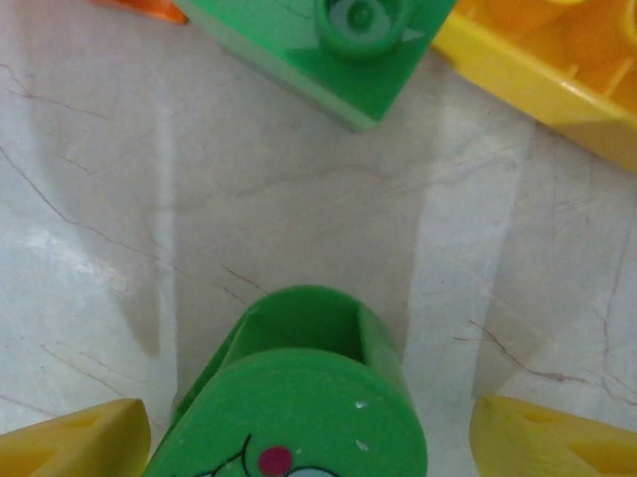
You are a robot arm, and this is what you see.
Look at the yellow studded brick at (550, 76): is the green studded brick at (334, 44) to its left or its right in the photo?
Left
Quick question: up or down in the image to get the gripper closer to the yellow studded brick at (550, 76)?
Up
